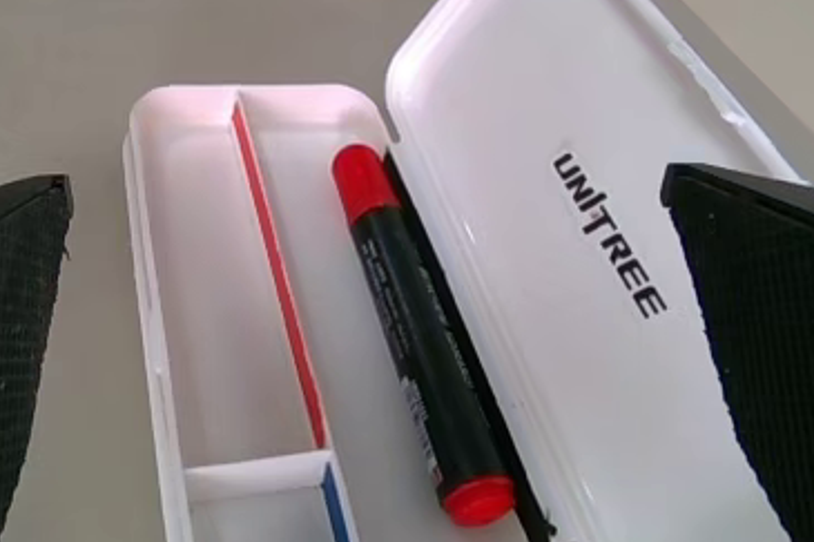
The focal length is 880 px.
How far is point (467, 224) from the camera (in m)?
0.28
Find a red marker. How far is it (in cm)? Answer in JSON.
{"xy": [462, 462], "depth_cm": 21.1}
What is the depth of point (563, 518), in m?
0.21
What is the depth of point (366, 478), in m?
0.23
